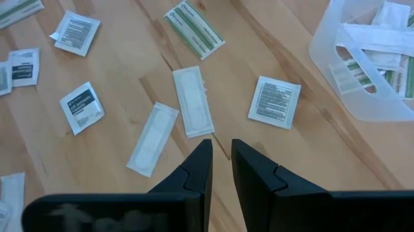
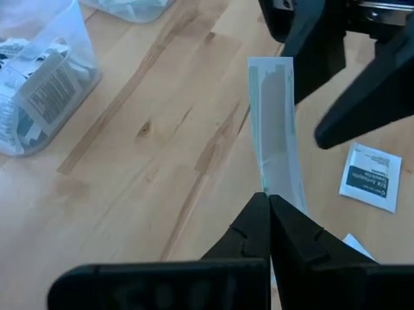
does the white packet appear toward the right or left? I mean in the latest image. right
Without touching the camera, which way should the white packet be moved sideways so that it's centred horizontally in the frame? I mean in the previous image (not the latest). right
